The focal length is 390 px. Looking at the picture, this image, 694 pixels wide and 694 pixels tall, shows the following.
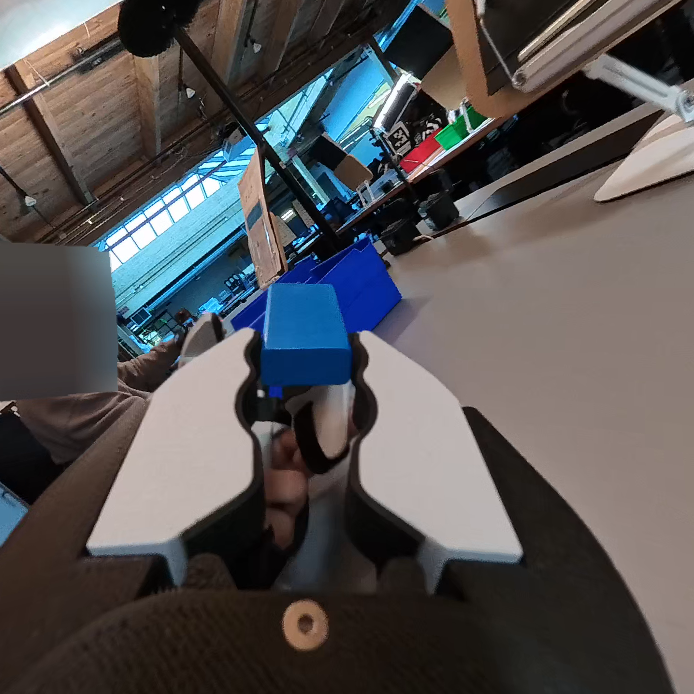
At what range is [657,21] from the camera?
63.34 inches

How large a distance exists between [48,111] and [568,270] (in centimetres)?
458.8

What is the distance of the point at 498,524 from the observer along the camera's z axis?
7.0 cm

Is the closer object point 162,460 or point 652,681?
point 652,681

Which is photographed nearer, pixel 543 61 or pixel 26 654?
pixel 26 654

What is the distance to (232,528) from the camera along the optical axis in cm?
6.8

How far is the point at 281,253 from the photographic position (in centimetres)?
130.9

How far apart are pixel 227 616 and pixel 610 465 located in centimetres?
18.9

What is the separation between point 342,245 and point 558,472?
1.752 meters

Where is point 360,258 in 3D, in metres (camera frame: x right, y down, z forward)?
(0.014, -0.119, 0.532)

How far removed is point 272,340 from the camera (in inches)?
4.98

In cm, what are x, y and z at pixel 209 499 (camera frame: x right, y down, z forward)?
(-2.5, 2.8, 6.8)

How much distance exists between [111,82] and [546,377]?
538.6 centimetres

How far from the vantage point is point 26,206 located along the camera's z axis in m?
4.523

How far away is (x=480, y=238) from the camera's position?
0.570 meters

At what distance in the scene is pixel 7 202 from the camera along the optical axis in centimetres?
423.2

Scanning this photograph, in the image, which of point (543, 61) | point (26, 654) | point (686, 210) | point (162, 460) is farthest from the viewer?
point (543, 61)

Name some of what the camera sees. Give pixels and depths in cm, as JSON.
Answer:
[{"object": "monitor stand", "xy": [672, 154], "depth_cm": 38.3}, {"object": "blue rectangular block", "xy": [303, 345], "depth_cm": 12.5}, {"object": "blue bin", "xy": [351, 285], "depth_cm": 52.6}, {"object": "grey tabletop", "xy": [599, 345], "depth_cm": 25.0}]
